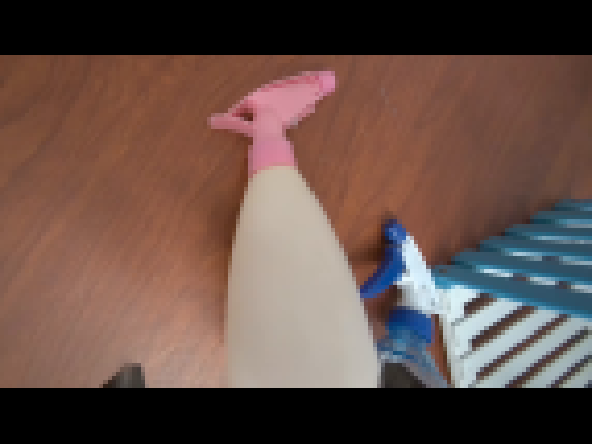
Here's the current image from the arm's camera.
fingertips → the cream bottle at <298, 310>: 1.2 in
